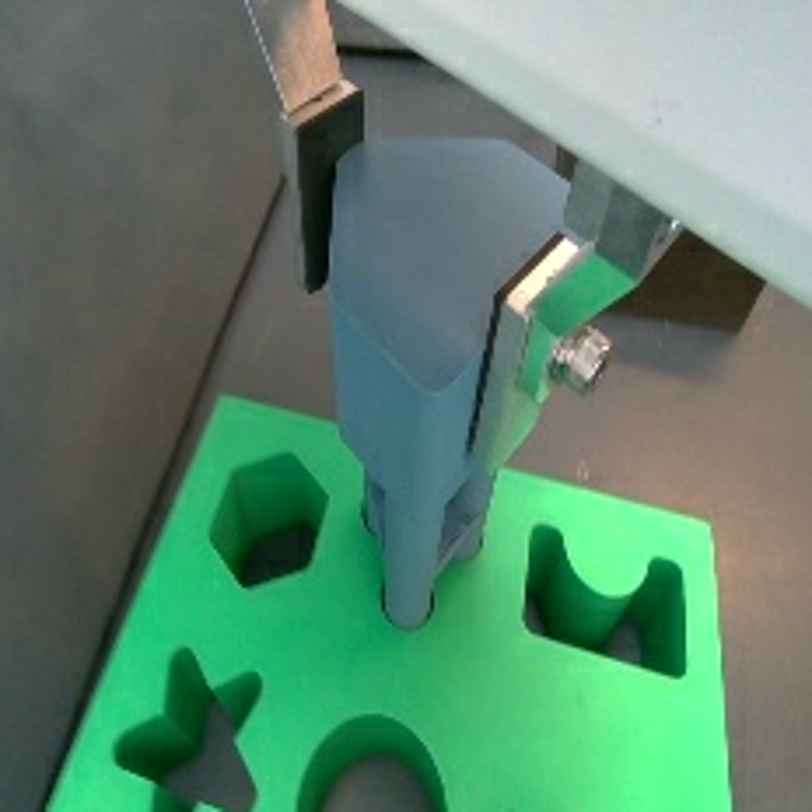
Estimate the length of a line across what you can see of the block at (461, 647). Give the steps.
True size ≈ 23.5 cm
Edge pixels: (117, 647), (719, 647)
Apparent size = 719 - 117 = 602 px
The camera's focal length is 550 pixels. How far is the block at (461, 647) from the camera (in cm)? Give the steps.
Depth = focal length × true size / apparent size = 550 × 23.5 / 602 = 21.5 cm
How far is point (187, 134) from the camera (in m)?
0.372
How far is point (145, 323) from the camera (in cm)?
32.2
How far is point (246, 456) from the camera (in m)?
0.258
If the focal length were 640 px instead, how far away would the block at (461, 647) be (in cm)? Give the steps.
Depth = focal length × true size / apparent size = 640 × 23.5 / 602 = 25.0 cm
